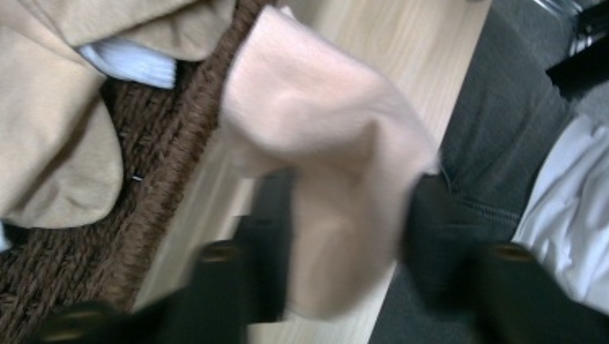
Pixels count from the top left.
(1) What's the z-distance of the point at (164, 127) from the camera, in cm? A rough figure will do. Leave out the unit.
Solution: 20
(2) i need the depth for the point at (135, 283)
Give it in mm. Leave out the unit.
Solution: 147
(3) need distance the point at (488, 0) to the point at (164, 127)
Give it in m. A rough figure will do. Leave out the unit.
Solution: 0.27
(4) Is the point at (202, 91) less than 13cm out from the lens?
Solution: no
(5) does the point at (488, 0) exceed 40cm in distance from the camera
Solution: no
